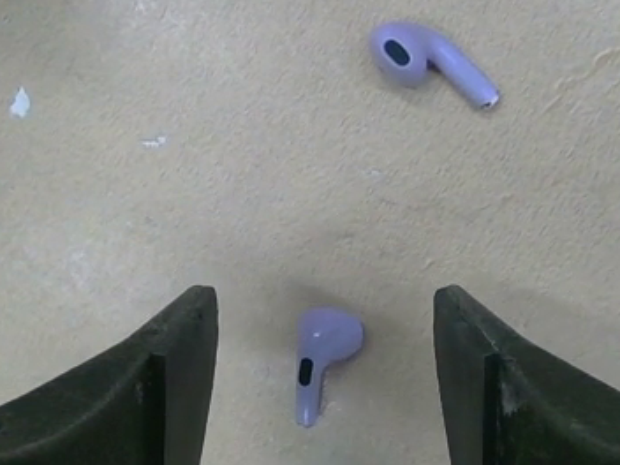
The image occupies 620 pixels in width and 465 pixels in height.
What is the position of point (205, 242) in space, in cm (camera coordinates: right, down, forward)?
(-2.7, 0.2, 18.0)

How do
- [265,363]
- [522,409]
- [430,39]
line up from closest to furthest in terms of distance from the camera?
[522,409]
[430,39]
[265,363]

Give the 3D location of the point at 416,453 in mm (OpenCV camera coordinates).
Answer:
(28, 58, 182)

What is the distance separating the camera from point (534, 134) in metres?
0.165

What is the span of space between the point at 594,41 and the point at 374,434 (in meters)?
0.112

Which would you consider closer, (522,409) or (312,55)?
(522,409)

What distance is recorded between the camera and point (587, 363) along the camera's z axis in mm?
172

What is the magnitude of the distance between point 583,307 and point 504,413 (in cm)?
9.3

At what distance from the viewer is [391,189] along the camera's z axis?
171 millimetres

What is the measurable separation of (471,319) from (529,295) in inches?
2.34

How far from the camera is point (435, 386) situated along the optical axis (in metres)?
0.178

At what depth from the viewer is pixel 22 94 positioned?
0.590ft

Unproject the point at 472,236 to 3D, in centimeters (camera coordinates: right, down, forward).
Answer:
(4.0, 0.1, 17.1)

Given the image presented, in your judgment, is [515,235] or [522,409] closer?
[522,409]

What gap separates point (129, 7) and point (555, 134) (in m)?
0.109

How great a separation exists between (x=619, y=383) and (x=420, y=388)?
0.050 m

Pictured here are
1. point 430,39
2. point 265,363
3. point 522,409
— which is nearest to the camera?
point 522,409

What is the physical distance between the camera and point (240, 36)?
170 millimetres

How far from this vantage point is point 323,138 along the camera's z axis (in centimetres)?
17.1

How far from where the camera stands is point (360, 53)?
16.7cm

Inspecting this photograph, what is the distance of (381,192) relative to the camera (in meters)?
0.172

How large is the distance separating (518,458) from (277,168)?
0.107 meters

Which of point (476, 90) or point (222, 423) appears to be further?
point (222, 423)
